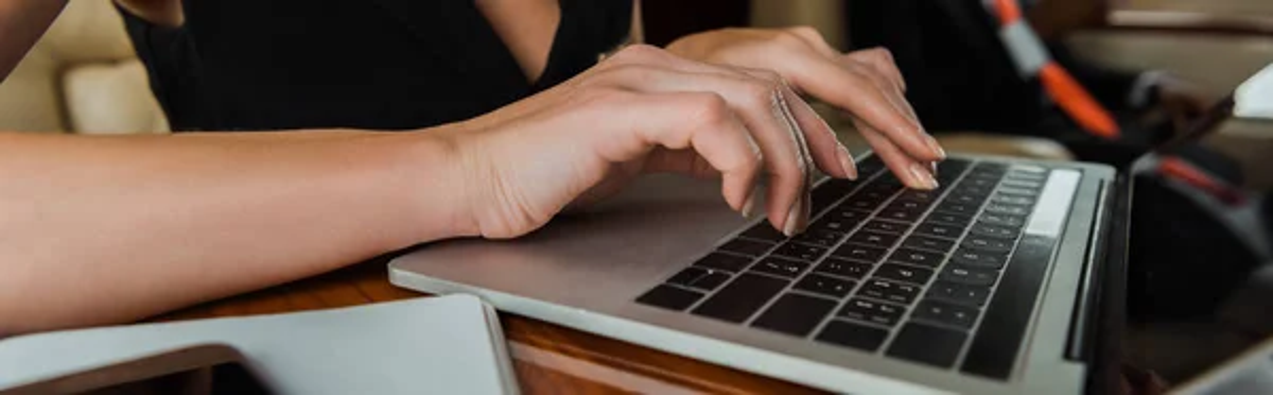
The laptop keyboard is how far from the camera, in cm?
The laptop keyboard has a depth from the camera of 45.0 centimeters.
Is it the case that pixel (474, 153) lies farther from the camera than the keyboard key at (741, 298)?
Yes.
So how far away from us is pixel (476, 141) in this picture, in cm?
Relative to the camera, pixel (476, 141) sits at a depth of 48.2 centimeters.
